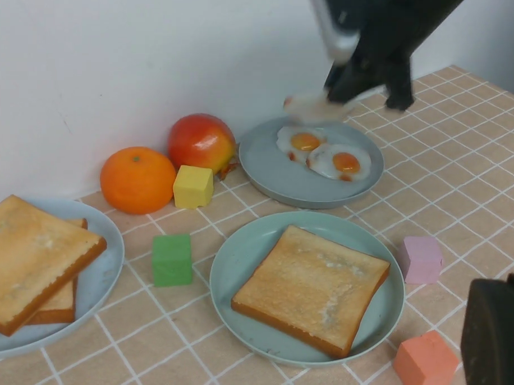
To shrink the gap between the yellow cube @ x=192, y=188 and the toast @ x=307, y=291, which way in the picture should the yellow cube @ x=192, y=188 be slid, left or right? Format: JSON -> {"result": "right"}
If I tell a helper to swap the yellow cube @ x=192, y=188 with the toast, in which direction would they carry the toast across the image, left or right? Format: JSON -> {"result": "left"}
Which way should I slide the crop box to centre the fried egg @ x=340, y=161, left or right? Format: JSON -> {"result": "right"}
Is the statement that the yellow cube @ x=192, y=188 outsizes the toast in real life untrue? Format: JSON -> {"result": "yes"}
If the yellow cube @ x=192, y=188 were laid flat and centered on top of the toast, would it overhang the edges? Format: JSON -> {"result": "no"}
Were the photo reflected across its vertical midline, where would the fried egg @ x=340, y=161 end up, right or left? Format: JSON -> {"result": "left"}
